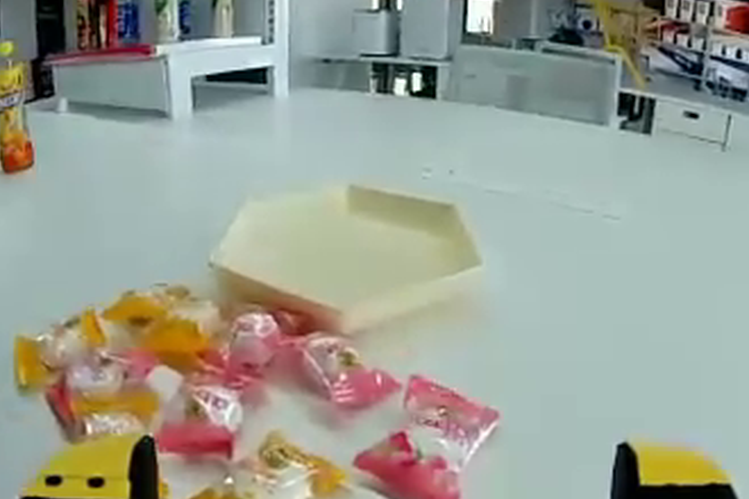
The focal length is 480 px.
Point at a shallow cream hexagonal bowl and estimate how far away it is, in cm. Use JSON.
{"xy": [350, 252], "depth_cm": 40.5}
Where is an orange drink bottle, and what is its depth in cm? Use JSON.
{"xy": [10, 116], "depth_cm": 59.2}
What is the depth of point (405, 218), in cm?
44.8
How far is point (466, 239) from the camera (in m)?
0.374
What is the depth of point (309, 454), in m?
0.204
